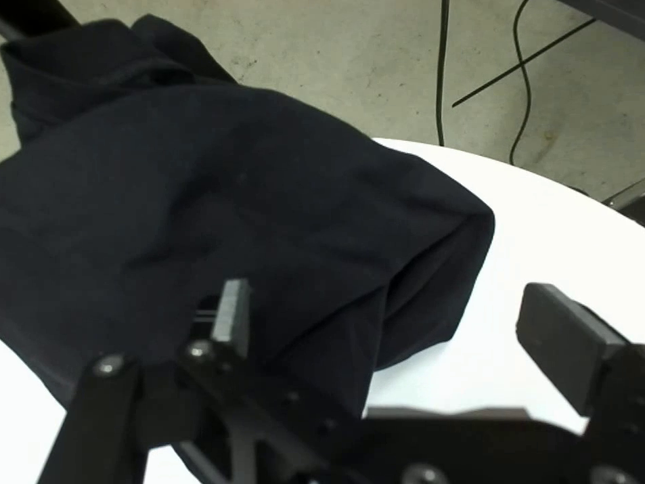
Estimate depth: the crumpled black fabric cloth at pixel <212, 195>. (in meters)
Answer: Somewhere near 0.197 meters.
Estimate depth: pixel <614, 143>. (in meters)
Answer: Somewhere near 1.235 meters.
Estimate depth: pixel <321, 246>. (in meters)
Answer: Somewhere near 0.218 meters.
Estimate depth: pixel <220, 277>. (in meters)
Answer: Somewhere near 0.186 meters.
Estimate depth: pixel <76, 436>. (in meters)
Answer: Somewhere near 0.087 meters.
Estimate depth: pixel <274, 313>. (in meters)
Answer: Somewhere near 0.185 meters.
